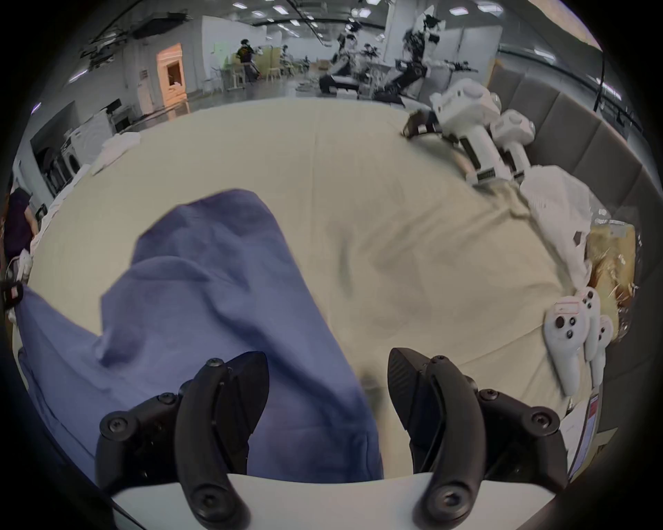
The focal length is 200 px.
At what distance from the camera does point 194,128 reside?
1.136ft

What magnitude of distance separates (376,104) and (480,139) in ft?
1.524

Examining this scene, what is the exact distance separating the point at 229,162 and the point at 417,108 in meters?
2.297

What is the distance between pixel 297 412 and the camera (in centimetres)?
9.4

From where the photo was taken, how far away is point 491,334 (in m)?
0.129

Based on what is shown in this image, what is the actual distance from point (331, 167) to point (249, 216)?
0.128 metres

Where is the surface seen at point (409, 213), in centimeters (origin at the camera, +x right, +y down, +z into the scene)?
(8.4, -5.7, 19.9)

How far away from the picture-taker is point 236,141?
0.278 m

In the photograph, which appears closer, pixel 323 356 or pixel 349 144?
pixel 323 356

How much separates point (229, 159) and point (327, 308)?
0.263 metres

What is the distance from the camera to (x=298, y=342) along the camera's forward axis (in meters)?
0.117

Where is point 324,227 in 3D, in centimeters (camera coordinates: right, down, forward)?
(-0.6, -3.4, 17.5)

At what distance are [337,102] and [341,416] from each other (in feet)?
2.350

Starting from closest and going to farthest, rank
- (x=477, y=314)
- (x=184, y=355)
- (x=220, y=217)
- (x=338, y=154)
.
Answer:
(x=184, y=355) → (x=477, y=314) → (x=220, y=217) → (x=338, y=154)

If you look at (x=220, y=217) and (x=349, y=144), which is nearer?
(x=220, y=217)

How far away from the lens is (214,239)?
0.512ft

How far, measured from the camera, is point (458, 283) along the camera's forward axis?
0.155 metres

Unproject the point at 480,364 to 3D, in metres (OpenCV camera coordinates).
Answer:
(0.120, 0.080, 0.115)

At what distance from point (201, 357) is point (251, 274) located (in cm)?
7.4

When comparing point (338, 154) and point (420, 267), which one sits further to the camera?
point (338, 154)

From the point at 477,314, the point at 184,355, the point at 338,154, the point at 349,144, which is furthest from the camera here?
the point at 349,144

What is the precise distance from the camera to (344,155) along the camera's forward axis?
259mm

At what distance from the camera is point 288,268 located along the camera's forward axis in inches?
5.80
